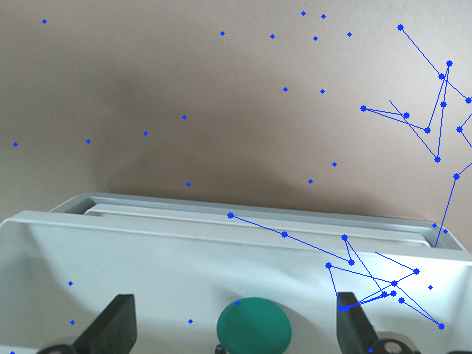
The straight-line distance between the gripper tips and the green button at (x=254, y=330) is 0.7 inches.
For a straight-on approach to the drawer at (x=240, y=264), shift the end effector 0.0 inches right and 0.5 inches up.
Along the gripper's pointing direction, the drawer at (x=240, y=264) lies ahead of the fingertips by 0.6 inches.
